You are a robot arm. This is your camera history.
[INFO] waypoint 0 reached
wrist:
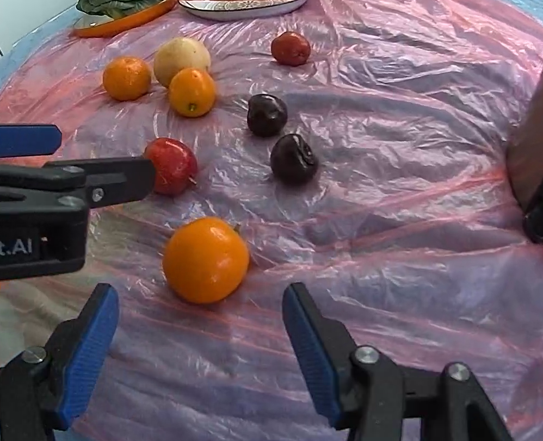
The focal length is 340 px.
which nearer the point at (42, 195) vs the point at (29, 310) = The point at (42, 195).
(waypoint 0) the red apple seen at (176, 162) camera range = 0.188m.
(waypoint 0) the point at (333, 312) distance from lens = 0.147m.
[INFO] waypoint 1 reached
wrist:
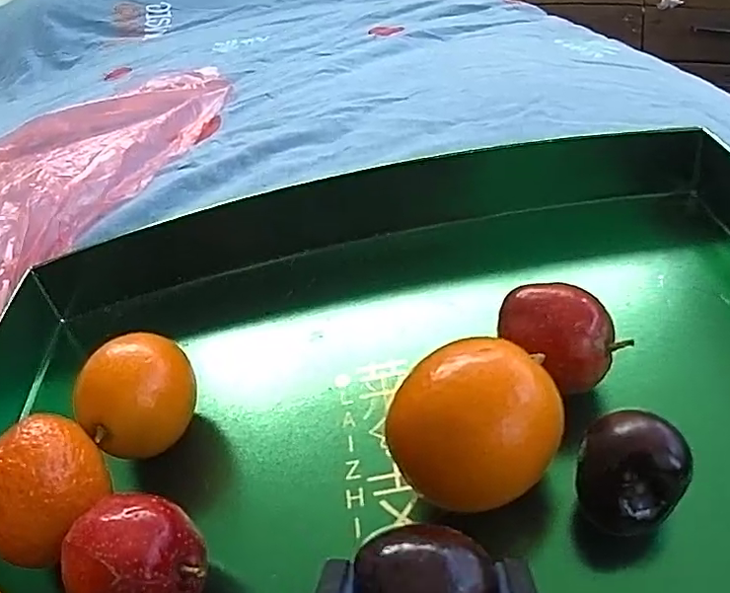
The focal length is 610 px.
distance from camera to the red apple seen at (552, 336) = 0.153m.
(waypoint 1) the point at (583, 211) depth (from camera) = 0.240m.
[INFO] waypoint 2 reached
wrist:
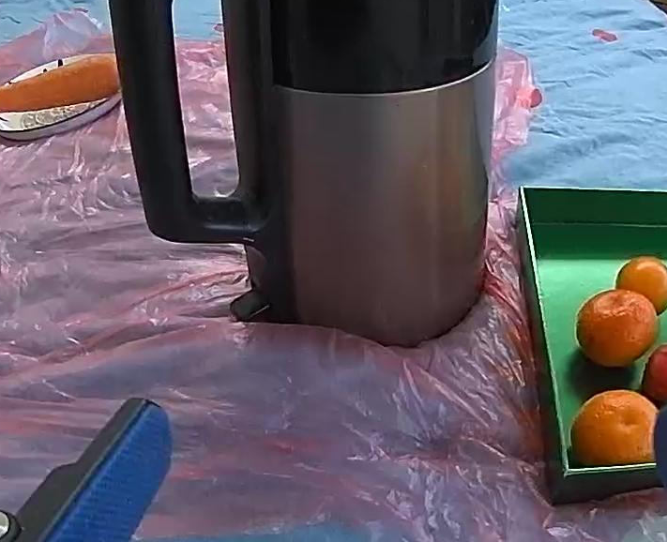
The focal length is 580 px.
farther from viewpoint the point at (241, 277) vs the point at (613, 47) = The point at (613, 47).
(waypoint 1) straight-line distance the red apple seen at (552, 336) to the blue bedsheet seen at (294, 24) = 0.744m.
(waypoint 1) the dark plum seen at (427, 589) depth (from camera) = 0.100m.
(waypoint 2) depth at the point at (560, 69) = 0.613m.
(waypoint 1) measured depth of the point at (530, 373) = 0.130m.
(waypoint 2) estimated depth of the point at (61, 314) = 0.360m.
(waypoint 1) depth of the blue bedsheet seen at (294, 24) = 0.772m.
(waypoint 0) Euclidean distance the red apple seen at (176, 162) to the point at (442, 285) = 0.160m.
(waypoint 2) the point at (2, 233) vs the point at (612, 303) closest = The point at (612, 303).
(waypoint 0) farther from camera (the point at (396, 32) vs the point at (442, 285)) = The point at (396, 32).
